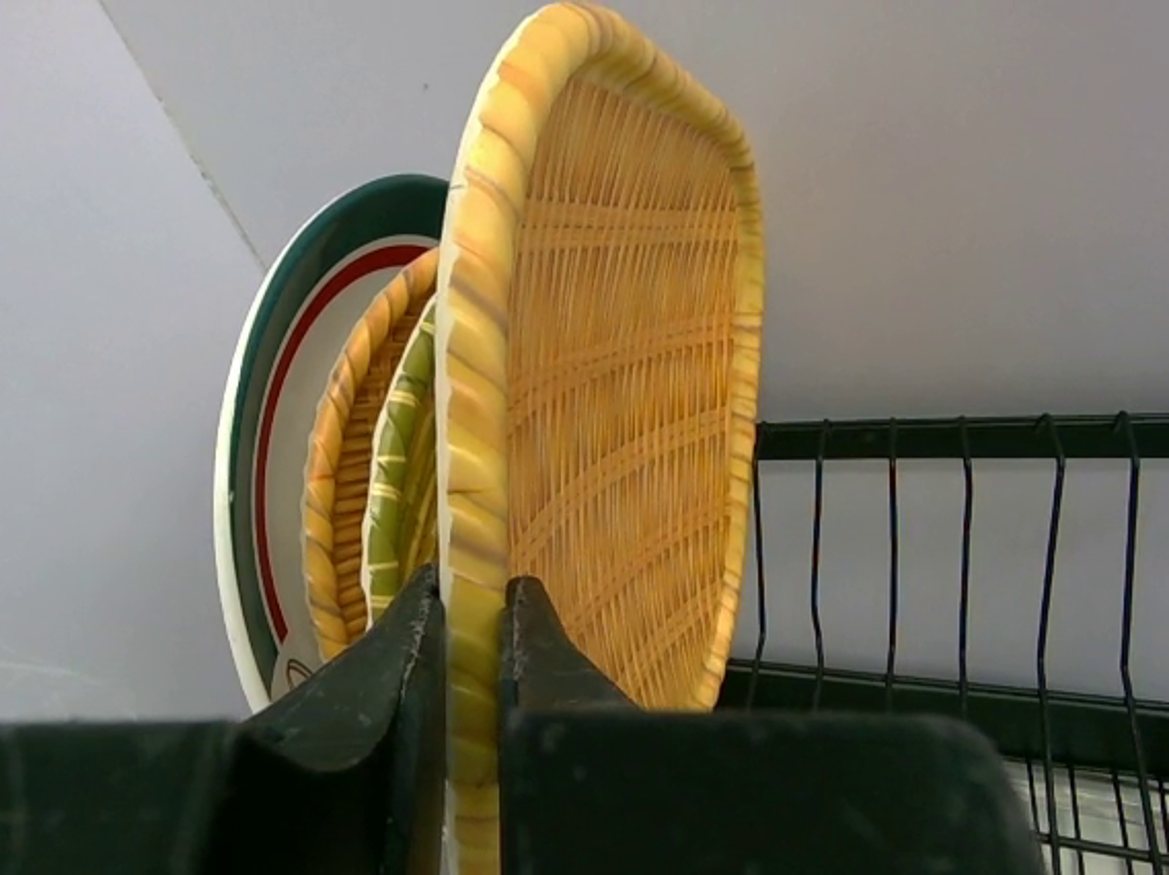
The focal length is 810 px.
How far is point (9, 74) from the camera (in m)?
0.26
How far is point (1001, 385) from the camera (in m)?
0.27
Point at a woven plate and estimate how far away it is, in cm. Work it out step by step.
Pixel: (337, 467)
Opposite edges: (317, 639), (386, 287)
Size in the image = √((386 − 317)² + (639 − 287)²) = 359 px
True size ≈ 8.9 cm
Depth = focal length × true size / size in the image = 810 × 8.9 / 359 = 20.1 cm
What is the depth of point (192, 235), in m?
0.32
